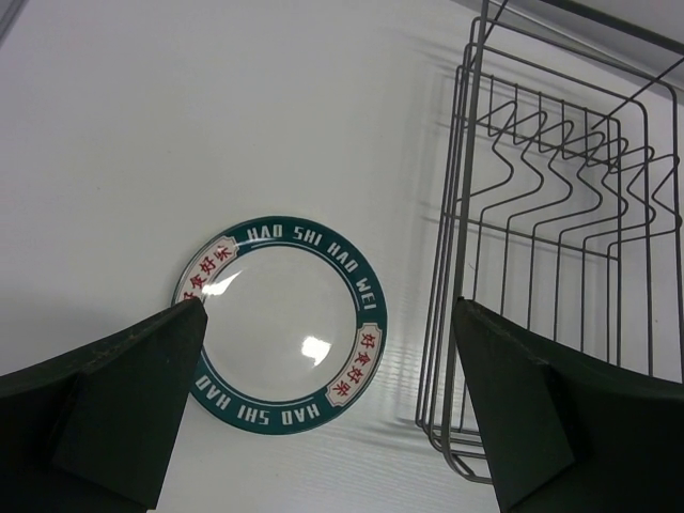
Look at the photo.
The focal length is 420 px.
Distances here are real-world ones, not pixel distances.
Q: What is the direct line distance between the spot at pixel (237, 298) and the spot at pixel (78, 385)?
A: Approx. 27.8 centimeters.
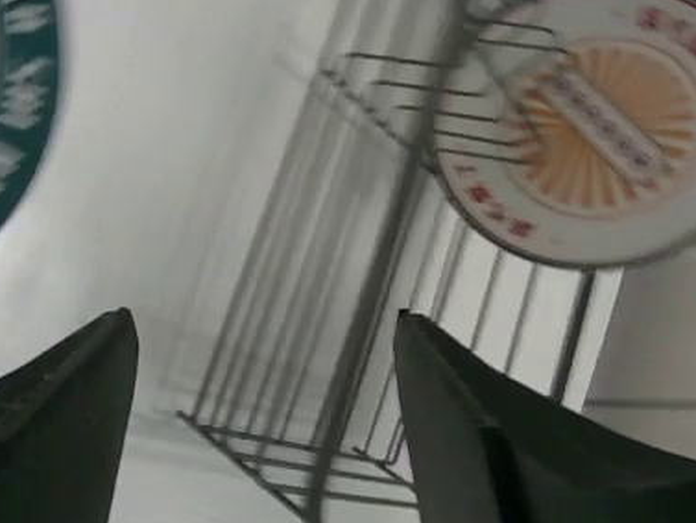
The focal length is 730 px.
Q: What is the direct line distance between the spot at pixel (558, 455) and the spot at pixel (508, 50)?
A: Approx. 45.7 centimeters.
